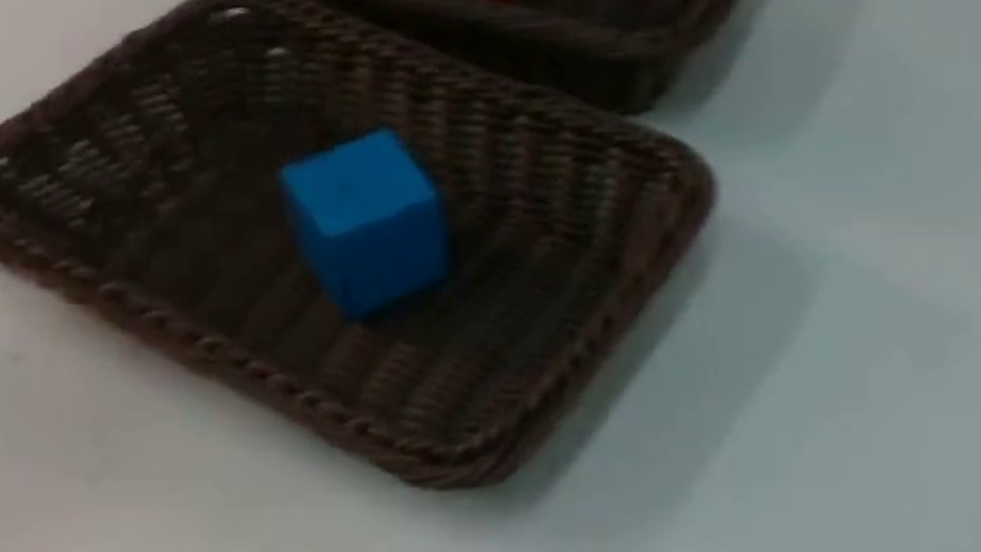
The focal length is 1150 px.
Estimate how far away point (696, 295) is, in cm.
51.8
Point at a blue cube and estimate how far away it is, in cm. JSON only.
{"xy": [365, 204], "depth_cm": 46.8}
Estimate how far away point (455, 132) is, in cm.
53.6
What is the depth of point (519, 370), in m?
0.475
